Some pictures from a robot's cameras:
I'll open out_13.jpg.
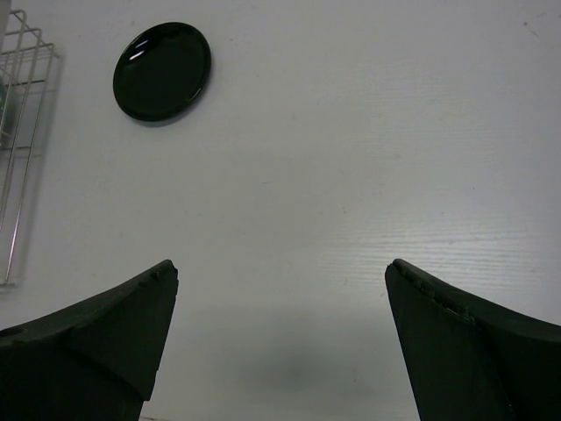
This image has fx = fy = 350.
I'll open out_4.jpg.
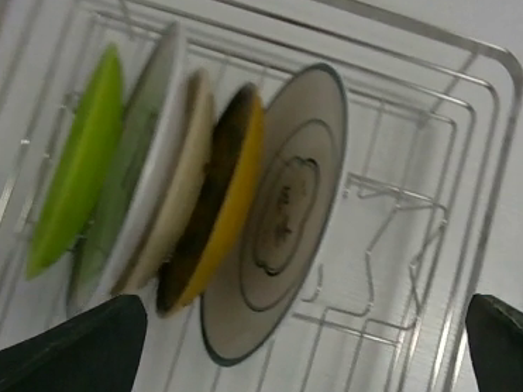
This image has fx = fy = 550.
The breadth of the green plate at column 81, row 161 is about 2.4 centimetres.
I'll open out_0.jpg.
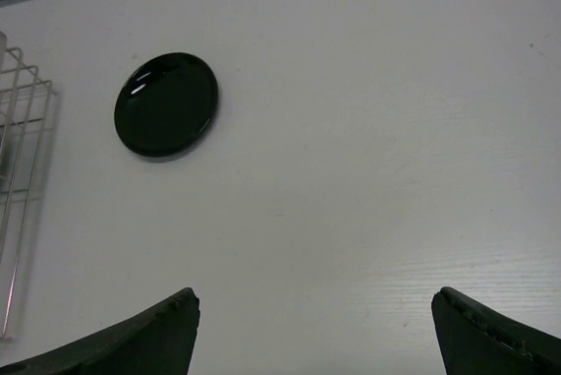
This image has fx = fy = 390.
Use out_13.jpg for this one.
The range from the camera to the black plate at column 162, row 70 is 47.1 centimetres.
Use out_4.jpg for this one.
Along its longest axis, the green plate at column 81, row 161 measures 11.7 centimetres.
